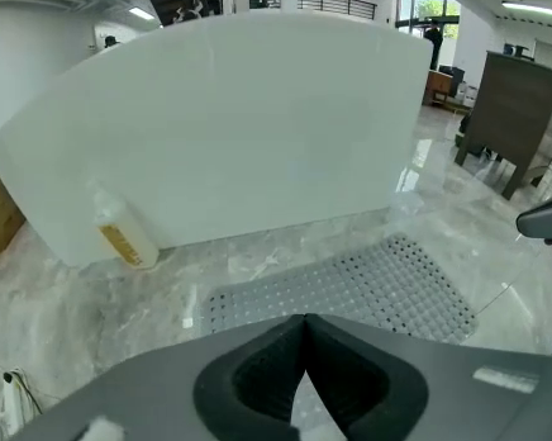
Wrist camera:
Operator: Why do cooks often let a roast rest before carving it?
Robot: Resting helps the meat hold on to its juices when it is cut.
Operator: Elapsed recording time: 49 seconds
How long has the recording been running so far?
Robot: The recording has been running for 49 seconds.
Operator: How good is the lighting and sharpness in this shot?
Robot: Brightly lit, slightly soft, with wide-angle distortion
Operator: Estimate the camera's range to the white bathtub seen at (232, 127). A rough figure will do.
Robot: 40 cm
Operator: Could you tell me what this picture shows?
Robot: A dark gripper points toward a large white tub-like panel, with a pale bottle leaning against it and a grey mat with holes lying on a shiny marble-look floor.
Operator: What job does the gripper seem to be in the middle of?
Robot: Possibly handling a bath mat or bottle
